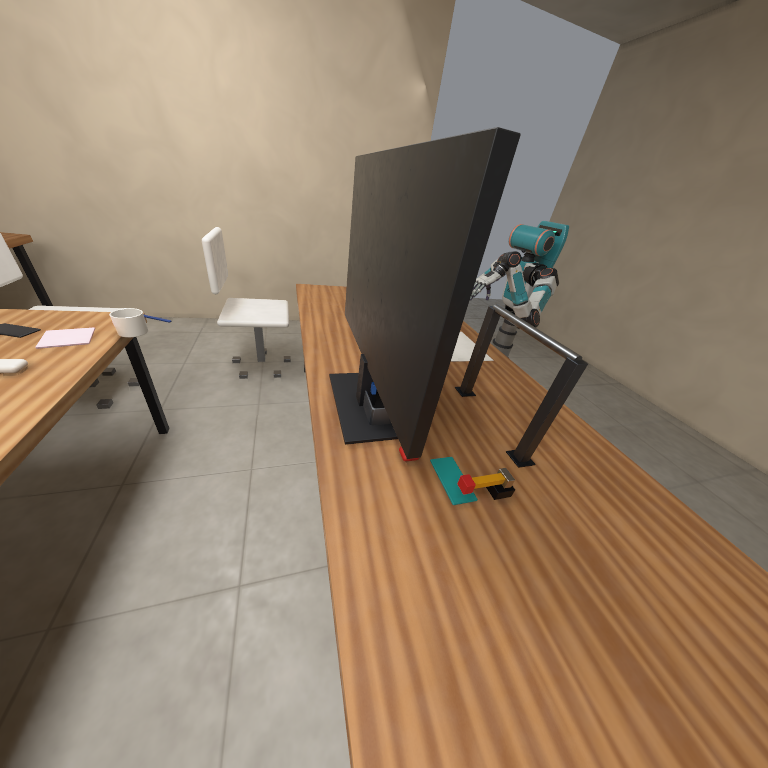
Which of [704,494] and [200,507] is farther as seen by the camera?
[704,494]

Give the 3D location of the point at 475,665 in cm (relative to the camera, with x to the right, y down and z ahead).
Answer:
(16.4, 50.6, 52.2)

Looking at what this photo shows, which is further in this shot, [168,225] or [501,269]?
[168,225]

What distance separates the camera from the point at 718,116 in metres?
2.45

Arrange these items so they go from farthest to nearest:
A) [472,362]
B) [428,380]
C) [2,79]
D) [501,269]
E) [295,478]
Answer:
[2,79], [295,478], [501,269], [472,362], [428,380]

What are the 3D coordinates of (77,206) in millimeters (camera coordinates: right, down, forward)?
(-2515, -1456, 2386)

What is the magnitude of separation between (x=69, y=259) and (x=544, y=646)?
4.00 metres

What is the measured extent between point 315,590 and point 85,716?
2.328 feet

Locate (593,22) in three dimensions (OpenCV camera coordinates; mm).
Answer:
(2057, -3549, 2855)

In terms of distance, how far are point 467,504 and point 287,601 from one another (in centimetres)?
90.4

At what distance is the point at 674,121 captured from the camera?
2720 mm

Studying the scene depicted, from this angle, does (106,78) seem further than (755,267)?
No

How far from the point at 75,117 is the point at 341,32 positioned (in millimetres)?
2072

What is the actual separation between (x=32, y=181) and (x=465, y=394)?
3595 mm

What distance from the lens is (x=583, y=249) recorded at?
3602mm

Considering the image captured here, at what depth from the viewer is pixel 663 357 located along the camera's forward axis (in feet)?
9.43

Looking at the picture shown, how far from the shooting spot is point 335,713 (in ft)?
3.09

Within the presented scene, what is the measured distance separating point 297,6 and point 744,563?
150.46 inches

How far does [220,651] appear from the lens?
1.02m

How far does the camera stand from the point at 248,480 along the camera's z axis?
1596 millimetres

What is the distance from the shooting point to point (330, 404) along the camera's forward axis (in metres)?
1.07

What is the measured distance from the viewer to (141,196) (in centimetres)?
245.6

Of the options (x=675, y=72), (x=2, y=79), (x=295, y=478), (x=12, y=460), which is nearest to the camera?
(x=12, y=460)
